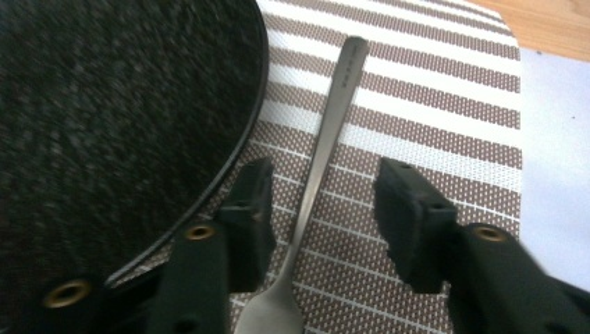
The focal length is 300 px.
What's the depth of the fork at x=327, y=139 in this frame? Roughly 136 millimeters.
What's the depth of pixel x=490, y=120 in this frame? Roughly 144 millimeters.
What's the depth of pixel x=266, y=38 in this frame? Roughly 131 millimeters.
